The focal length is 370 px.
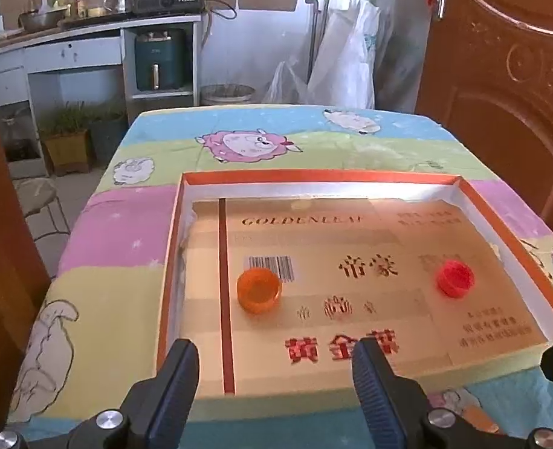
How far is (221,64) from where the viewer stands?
1930 millimetres

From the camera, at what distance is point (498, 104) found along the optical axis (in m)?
0.740

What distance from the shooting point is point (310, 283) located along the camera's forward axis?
270 millimetres

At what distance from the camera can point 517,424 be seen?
7.00 inches

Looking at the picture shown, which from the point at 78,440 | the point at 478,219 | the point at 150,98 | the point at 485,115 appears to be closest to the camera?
the point at 78,440

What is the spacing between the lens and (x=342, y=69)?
4.597 ft

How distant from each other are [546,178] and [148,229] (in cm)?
74.7

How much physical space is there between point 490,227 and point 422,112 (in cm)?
88.0

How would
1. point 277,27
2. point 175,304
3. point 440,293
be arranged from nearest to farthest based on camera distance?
point 175,304 → point 440,293 → point 277,27

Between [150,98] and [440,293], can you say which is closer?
[440,293]

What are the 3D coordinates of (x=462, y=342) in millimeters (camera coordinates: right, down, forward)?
(135, 84, 234)

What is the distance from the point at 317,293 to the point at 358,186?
15.3 cm

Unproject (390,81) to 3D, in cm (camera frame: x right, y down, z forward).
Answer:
(52.7, -67.1, 158.5)

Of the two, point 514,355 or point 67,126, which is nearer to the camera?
point 514,355

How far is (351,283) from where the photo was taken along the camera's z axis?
27.2 cm

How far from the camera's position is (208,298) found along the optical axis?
0.830 ft

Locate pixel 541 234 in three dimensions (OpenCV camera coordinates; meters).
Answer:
(0.318, 0.006, 0.364)

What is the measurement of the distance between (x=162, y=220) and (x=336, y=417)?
9.01 inches

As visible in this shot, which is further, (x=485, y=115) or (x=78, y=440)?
(x=485, y=115)

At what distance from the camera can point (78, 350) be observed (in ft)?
0.686

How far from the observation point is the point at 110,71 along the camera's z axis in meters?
1.692

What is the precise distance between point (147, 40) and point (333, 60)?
0.846 m

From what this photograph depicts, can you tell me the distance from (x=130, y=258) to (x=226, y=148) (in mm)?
230
